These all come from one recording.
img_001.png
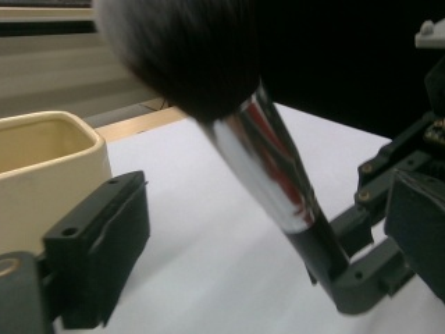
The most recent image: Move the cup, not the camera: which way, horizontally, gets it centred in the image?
Right
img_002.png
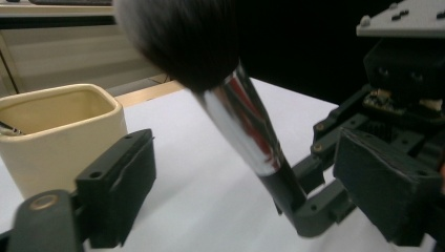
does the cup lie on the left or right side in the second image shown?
Left
